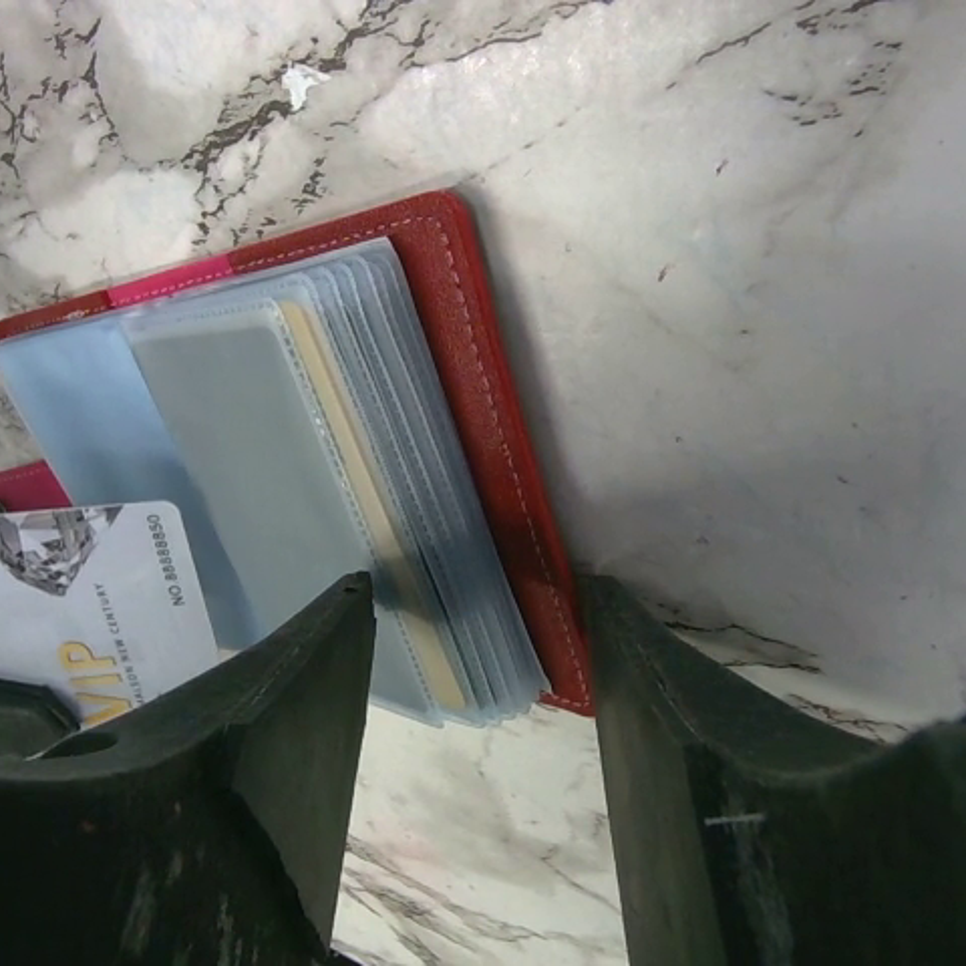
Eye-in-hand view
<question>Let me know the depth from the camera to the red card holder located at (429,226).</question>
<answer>The red card holder located at (429,226) lies at roughly 4.9 in from the camera.</answer>
